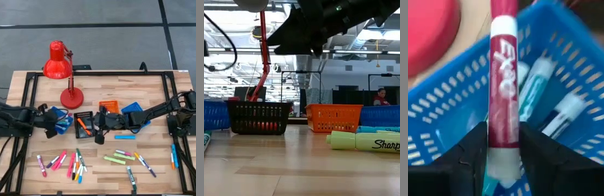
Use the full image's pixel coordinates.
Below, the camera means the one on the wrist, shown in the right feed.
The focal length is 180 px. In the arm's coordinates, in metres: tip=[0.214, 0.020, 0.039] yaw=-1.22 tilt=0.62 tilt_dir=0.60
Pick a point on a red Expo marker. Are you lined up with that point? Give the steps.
Red Expo marker: pixel (502, 93)
Where the gripper would land if lowered vertically: (503, 130)
Offset right in the picture ≈ 0.001 m
Offset up in the picture ≈ 0.019 m
Picture right, in the arm's axes = (cos(yaw), sin(yaw)) = (cos(-1.22), sin(-1.22)) = (0.344, -0.939)
Picture up, in the arm's axes = (-sin(yaw), cos(yaw)) = (0.939, 0.344)
Move = offset right × picture right + offset up × picture up = 0.001 × (0.344, -0.939) + 0.019 × (0.939, 0.344) = (0.018, 0.006) m
New position = tip + move = (0.214, 0.020) + (0.018, 0.006) = (0.232, 0.026) m
Length of the move = √(0.018² + 0.006²) = 0.019 m
Lined up (within 0.02 m)? 0.019 < 0.02, so yes
